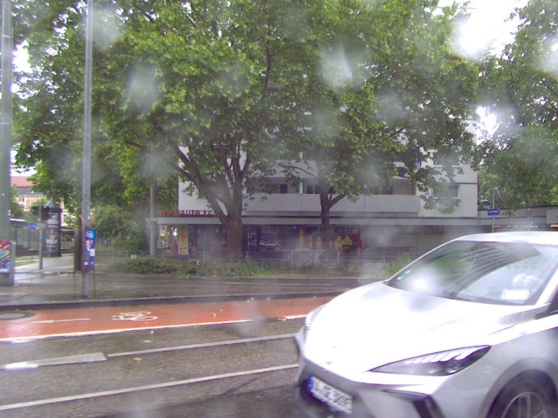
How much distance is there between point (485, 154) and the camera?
27535mm

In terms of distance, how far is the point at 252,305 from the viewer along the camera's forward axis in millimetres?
10351

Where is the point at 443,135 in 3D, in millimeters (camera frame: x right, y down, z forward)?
(10464, -4460, 28732)

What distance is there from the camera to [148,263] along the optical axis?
810 inches

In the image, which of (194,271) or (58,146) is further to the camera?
(58,146)

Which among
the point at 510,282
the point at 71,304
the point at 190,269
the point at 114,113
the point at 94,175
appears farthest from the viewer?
the point at 94,175

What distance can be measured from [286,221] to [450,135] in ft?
47.5

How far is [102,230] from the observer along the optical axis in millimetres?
39834

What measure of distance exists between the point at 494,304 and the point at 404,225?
126ft

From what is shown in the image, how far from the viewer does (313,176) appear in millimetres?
39942

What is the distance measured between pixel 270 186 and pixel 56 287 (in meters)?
23.7

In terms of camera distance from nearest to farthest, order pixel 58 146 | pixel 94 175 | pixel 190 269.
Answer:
pixel 190 269, pixel 58 146, pixel 94 175

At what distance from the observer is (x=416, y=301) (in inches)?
130

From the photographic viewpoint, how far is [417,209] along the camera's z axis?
39.8m

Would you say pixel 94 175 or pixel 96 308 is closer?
pixel 96 308

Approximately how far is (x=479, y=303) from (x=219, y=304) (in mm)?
7898

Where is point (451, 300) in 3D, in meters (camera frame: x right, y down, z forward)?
(1.22, 0.62, 3.17)

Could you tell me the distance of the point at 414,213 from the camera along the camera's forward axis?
131ft

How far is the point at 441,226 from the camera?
40147mm

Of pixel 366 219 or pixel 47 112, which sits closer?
pixel 47 112

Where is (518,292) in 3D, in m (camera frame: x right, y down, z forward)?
(1.68, 0.57, 3.12)

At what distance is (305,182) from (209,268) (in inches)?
862

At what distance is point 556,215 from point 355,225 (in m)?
15.4
